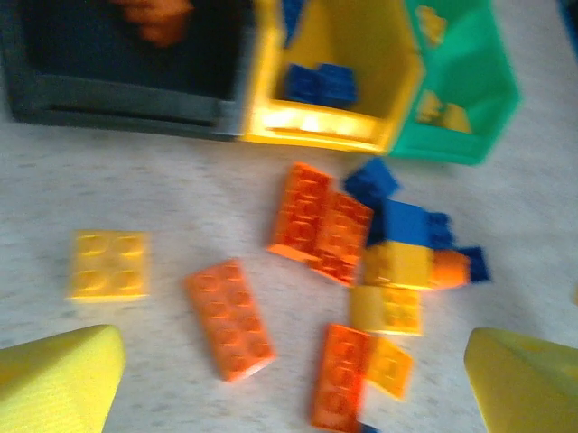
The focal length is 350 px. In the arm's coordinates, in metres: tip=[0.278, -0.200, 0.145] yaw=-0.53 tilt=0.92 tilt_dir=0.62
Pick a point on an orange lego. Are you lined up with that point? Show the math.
Orange lego: pixel (223, 302)
Going straight down, the gripper lands at: (186, 340)
Gap right in the picture ≈ 0.013 m
Gap up in the picture ≈ 0.021 m
Picture right, in the arm's axes = (cos(yaw), sin(yaw)) = (cos(-0.53), sin(-0.53)) = (0.863, -0.506)
Picture up, in the arm's axes = (-sin(yaw), cos(yaw)) = (0.506, 0.863)
Move = gap right · picture right + gap up · picture up = 0.013 · (0.863, -0.506) + 0.021 · (0.506, 0.863) = (0.022, 0.012) m
New position = tip + move = (0.278, -0.200) + (0.022, 0.012) = (0.300, -0.188) m
Distance to move = √(0.022² + 0.012²) = 0.025 m
Lined up (within 0.02 m)? 0.025 ≥ 0.02, so no
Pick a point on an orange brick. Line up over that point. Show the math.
Orange brick: pixel (298, 227)
Going straight down, the gripper lands at: (186, 340)
Gap right in the picture ≈ 0.062 m
Gap up in the picture ≈ 0.072 m
Picture right, in the arm's axes = (cos(yaw), sin(yaw)) = (cos(-0.53), sin(-0.53)) = (0.863, -0.506)
Picture up, in the arm's axes = (-sin(yaw), cos(yaw)) = (0.506, 0.863)
Move = gap right · picture right + gap up · picture up = 0.062 · (0.863, -0.506) + 0.072 · (0.506, 0.863) = (0.090, 0.031) m
New position = tip + move = (0.278, -0.200) + (0.090, 0.031) = (0.368, -0.169) m
Distance to move = √(0.090² + 0.031²) = 0.095 m
Lined up before moving (within 0.02 m)? 0.095 ≥ 0.02, so no
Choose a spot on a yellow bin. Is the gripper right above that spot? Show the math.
Yellow bin: pixel (362, 35)
Going straight down, the gripper lands at: (186, 340)
Gap right in the picture ≈ 0.106 m
Gap up in the picture ≈ 0.236 m
Picture right, in the arm's axes = (cos(yaw), sin(yaw)) = (cos(-0.53), sin(-0.53)) = (0.863, -0.506)
Picture up, in the arm's axes = (-sin(yaw), cos(yaw)) = (0.506, 0.863)
Move = gap right · picture right + gap up · picture up = 0.106 · (0.863, -0.506) + 0.236 · (0.506, 0.863) = (0.211, 0.150) m
New position = tip + move = (0.278, -0.200) + (0.211, 0.150) = (0.489, -0.050) m
Distance to move = √(0.211² + 0.150²) = 0.259 m
Lined up (within 0.02 m)? 0.259 ≥ 0.02, so no
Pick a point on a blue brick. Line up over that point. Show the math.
Blue brick: pixel (338, 89)
Going straight down, the gripper lands at: (186, 340)
Gap right in the picture ≈ 0.091 m
Gap up in the picture ≈ 0.189 m
Picture right, in the arm's axes = (cos(yaw), sin(yaw)) = (cos(-0.53), sin(-0.53)) = (0.863, -0.506)
Picture up, in the arm's axes = (-sin(yaw), cos(yaw)) = (0.506, 0.863)
Move = gap right · picture right + gap up · picture up = 0.091 · (0.863, -0.506) + 0.189 · (0.506, 0.863) = (0.174, 0.117) m
New position = tip + move = (0.278, -0.200) + (0.174, 0.117) = (0.452, -0.083) m
Distance to move = √(0.174² + 0.117²) = 0.210 m
Lined up before moving (within 0.02 m)? 0.210 ≥ 0.02, so no
